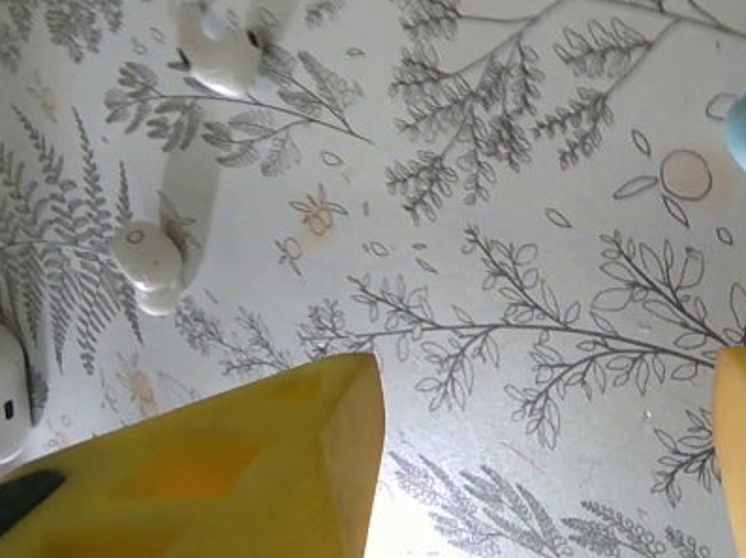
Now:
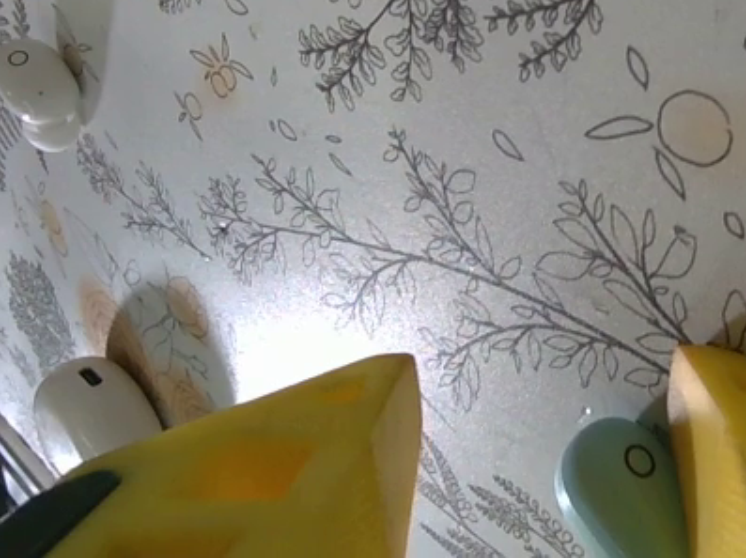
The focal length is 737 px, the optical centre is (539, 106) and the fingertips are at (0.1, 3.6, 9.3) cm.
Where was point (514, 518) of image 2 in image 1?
[604, 537]
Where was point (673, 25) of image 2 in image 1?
[659, 109]
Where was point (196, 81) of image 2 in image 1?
[295, 227]
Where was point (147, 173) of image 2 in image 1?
[247, 318]
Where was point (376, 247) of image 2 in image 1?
[462, 326]
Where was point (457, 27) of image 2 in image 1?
[510, 140]
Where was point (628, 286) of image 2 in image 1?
[661, 302]
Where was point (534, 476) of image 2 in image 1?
[615, 489]
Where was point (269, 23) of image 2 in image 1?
[360, 167]
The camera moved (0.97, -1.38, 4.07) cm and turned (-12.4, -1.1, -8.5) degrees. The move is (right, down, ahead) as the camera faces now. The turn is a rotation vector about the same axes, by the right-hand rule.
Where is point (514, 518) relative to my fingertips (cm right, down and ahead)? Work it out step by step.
Same point in image 1: (604, 537)
Lens distortion: small
Corrected for the turn = (604, 537) rotated by (12.4, 1.1, 8.5) degrees = (564, 350)
Disparity in y = 350 - 518 = -168 px
Pixels from centre = 350 - 106 = 244 px
Depth = (focal length × move down - pixels from centre × move ahead) / disparity = (737 × (-1.38) - 244 × 4.07) / (-168) = (-1017.06 - 993.08) / (-168) = -2010.14 / (-168) = 12.0 cm
Right of the camera = (x - centre x) × depth / focal length = (514 - 539) × 12.0 / 737 = -0.4 cm
Down from the camera = (y - centre y) × depth / focal length = (518 - 106) × 12.0 / 737 = 6.7 cm
Offset = (right, down, depth) - fingertips = (-0.4, 6.7, 12.0) - (0.1, 3.6, 9.3) = (-0.5, 3.1, 2.7) cm
Between the fingers? no
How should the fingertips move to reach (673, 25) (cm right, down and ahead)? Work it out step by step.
Same point in image 1: (659, 109)
Lens distortion: small
Corrected for the turn = (659, 109) rotated by (12.4, 1.1, 8.5) degrees = (686, -33)
Disparity in y = -33 - 25 = -58 px
Pixels from centre = -33 - 106 = -139 px
Depth = (focal length × move down - pixels from centre × move ahead) / disparity = (737 × (-1.38) - (-139) × 4.07) / (-58) = (-1017.06 - (-565.73)) / (-58) = -451.33 / (-58) = 7.8 cm
Right of the camera = (x - centre x) × depth / focal length = (673 - 539) × 7.8 / 737 = 1.4 cm
Down from the camera = (y - centre y) × depth / focal length = (25 - 106) × 7.8 / 737 = -0.9 cm
Offset = (right, down, depth) - fingertips = (1.4, -0.9, 7.8) - (0.1, 3.6, 9.3) = (1.3, -4.5, -1.5) cm
Between the fingers? no
